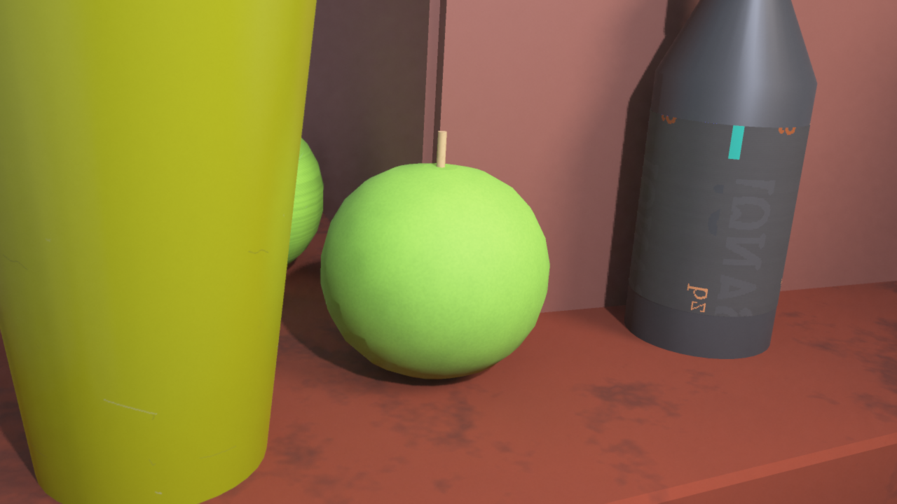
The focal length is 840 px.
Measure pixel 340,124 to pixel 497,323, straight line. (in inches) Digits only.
7.3
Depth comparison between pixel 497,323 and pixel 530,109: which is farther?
pixel 530,109
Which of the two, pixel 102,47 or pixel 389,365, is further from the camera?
pixel 389,365
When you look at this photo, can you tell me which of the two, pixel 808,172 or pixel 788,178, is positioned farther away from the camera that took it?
pixel 808,172
